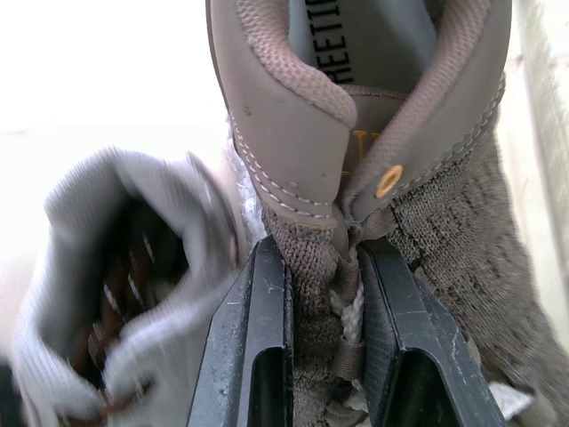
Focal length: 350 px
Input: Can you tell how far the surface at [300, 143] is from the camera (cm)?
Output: Depth: 6.1 centimetres.
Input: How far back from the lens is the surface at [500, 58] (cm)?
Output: Estimated at 6.5 centimetres.
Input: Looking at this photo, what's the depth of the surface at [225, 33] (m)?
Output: Maybe 0.062 metres.
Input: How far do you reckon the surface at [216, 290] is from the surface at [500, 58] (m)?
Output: I'd say 0.076 metres.
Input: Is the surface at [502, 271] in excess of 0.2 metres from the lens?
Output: no
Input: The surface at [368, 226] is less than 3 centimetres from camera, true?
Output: no
